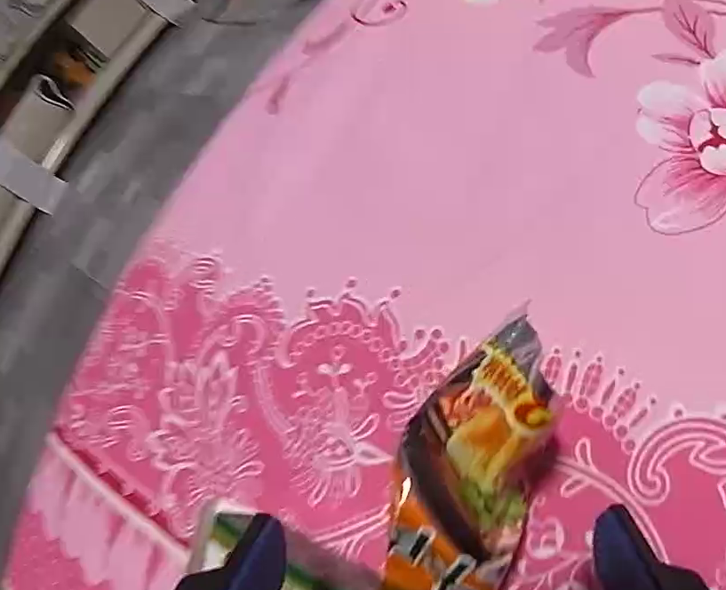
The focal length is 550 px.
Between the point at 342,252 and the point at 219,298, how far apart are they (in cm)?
7.7

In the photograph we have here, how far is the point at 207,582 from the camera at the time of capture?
0.092 m

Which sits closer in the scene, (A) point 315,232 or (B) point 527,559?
(B) point 527,559

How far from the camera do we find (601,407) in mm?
183

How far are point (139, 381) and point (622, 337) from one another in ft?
0.846

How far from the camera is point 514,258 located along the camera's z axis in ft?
0.733

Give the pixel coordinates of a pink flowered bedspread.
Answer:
(705, 151)

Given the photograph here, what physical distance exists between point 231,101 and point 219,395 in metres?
1.332

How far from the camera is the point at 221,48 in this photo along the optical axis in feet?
5.265

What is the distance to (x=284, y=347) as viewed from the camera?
258 millimetres

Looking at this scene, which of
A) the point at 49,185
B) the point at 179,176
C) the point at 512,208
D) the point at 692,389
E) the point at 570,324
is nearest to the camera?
the point at 692,389

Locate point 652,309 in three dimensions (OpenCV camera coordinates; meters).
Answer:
(0.110, 0.003, 0.188)

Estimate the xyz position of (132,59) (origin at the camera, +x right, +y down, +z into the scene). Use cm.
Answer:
(-90.3, -92.8, 184.6)

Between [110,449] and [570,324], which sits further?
[110,449]

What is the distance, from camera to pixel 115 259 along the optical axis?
1369mm

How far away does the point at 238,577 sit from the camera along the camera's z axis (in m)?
0.095

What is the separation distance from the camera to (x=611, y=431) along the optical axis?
17.8 cm

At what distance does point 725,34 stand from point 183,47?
1905 mm

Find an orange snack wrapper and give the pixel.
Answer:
(478,480)
